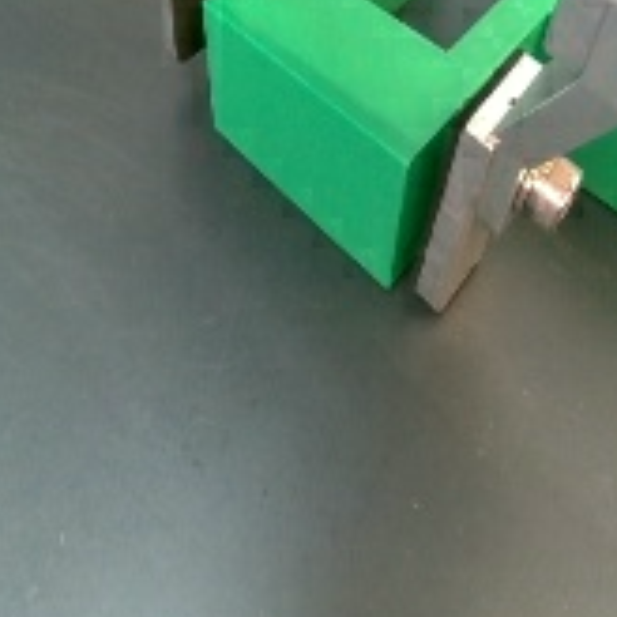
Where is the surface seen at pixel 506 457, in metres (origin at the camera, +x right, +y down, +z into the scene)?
(0.039, 0.022, 0.120)

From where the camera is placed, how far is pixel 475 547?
0.112m

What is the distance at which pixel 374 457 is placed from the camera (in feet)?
0.391

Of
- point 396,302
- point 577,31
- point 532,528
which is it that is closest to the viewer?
point 577,31

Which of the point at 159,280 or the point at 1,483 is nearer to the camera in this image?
the point at 1,483

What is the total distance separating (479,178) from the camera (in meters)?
0.113

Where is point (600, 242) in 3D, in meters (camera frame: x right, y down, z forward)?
(0.070, -0.012, 0.146)

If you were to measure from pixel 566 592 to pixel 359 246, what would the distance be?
0.213ft

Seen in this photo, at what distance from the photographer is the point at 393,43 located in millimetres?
130

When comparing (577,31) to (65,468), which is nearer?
(577,31)

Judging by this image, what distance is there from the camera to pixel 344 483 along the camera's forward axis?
0.116 meters

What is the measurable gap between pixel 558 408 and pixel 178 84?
0.387ft

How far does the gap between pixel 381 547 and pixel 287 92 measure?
0.239 feet

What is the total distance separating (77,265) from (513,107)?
0.324 ft

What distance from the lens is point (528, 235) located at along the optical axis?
14.6 cm

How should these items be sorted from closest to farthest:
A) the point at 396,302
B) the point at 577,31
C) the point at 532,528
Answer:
the point at 577,31 < the point at 532,528 < the point at 396,302

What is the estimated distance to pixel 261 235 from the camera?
143 millimetres

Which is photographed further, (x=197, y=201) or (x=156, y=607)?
(x=197, y=201)

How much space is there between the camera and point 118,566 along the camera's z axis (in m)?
0.107

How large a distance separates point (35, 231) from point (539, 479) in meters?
0.121

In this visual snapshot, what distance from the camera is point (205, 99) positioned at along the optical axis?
0.165 metres

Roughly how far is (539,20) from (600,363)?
0.059 metres

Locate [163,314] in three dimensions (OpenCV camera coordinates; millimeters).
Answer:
(-33, 1, 132)
